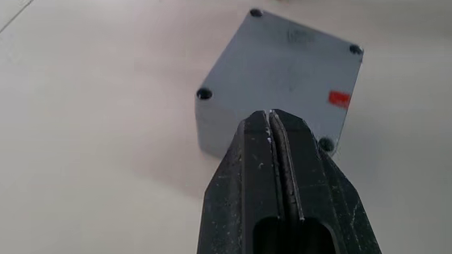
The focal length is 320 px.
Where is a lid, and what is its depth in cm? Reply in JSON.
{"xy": [290, 68], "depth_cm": 15.6}
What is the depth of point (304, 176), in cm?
6.3
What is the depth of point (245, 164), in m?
0.067
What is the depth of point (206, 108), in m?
0.143
